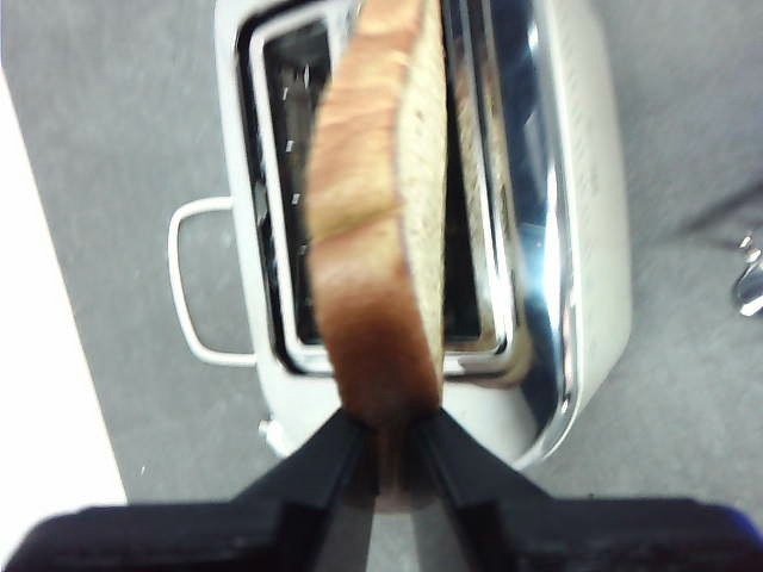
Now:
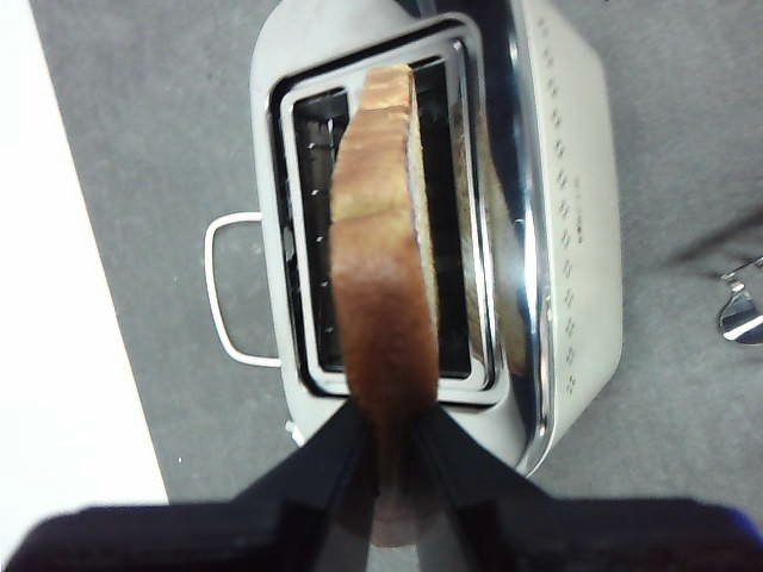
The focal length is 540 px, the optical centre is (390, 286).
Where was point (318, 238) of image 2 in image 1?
[295, 199]
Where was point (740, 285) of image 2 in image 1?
[757, 252]
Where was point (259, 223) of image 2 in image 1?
[229, 211]
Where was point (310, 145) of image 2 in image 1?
[284, 96]
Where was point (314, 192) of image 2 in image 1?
[289, 148]
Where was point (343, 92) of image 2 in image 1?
[322, 30]
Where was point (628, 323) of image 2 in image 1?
[634, 301]
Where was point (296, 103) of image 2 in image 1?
[267, 43]
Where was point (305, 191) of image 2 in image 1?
[280, 148]
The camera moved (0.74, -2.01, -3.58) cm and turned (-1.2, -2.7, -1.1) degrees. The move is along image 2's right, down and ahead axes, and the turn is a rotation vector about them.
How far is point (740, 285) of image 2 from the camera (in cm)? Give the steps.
Match in image 1: (757, 252)
Lens distortion: small
With the camera's turn undone = (757, 252) rotated by (1.2, 2.7, 1.1) degrees = (797, 247)
Shift in x = 797 − 740 = 57 px
Pixels from centre = 797 − 390 = 407 px
Depth = (focal length × move right − pixels from centre × move ahead) ÷ shift = (540 × 0.74 − 407 × (-3.58)) ÷ 57 = (399.6 − (-1457.06)) ÷ 57 = 1856.66 ÷ 57 = 32.6 cm
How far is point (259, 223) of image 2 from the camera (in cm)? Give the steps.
Match in image 1: (229, 211)
Lens distortion: small
With the camera's turn undone = (229, 211) rotated by (1.2, 2.7, 1.1) degrees = (257, 198)
Shift in y = 198 − 223 = -25 px
Pixels from centre = 198 − 286 = -88 px
Depth = (focal length × move down − pixels from centre × move ahead) ÷ shift = (540 × (-2.01) − (-88) × (-3.58)) ÷ (-25) = (-1085.4 − 315.04) ÷ (-25) = -1400.44 ÷ (-25) = 56.0 cm
